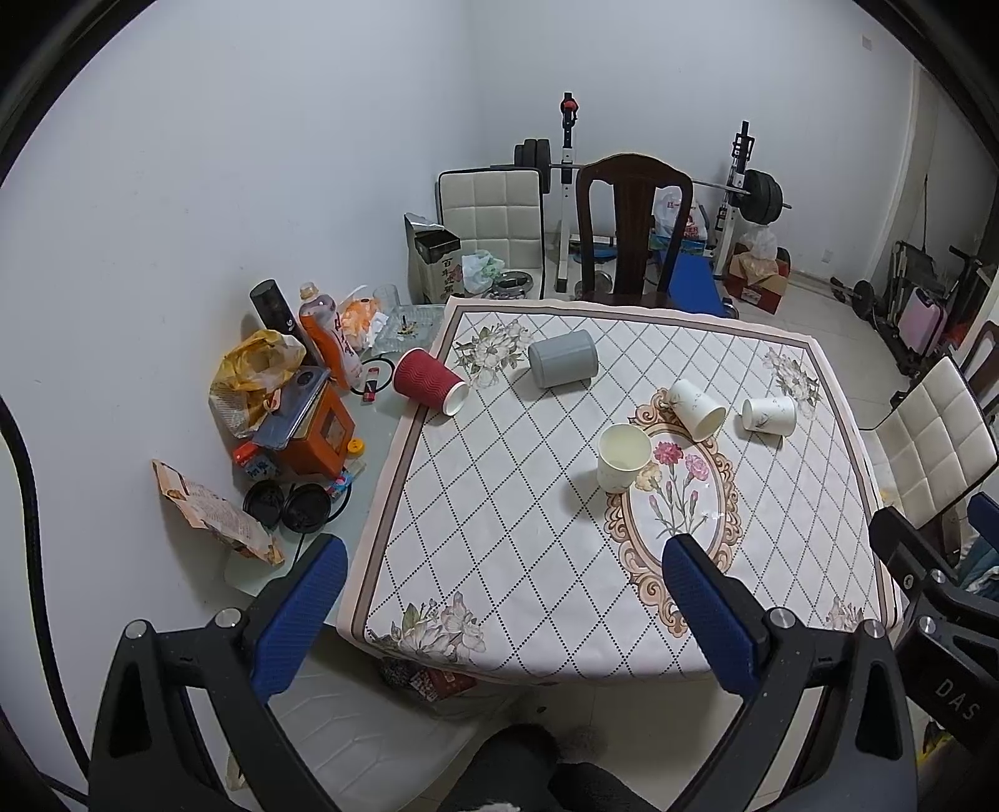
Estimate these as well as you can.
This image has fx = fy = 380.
If this photo were flipped vertically, top to bottom, would the red ribbed cup at (421, 379) be on the left or right side of the white paper cup at (622, 446)? -> left
Panning which way, left or right, would be a mistake if you want the yellow bag at (265, 362) centred in the shot? -> right
In a list sorted by decreasing x-coordinate, would an object exactly at the image centre come before or after the yellow bag at (265, 362)? -> before
If the image is rotated 180 degrees, which side of the white paper cup at (622, 446) does the red ribbed cup at (421, 379) end up on: left or right? -> right
